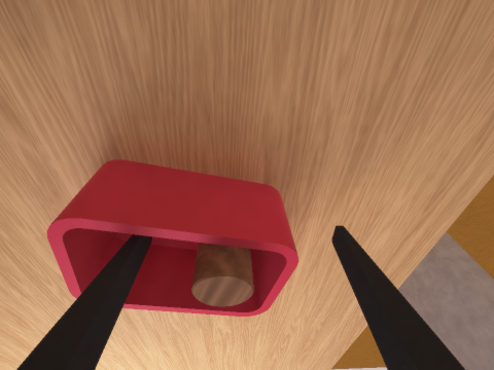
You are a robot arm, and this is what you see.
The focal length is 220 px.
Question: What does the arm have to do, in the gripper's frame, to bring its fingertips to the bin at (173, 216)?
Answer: left by 3.5 cm, up by 2.1 cm, back by 1.1 cm

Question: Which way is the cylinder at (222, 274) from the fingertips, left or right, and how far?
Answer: left by 0.9 cm

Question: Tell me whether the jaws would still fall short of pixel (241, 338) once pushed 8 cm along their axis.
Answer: no

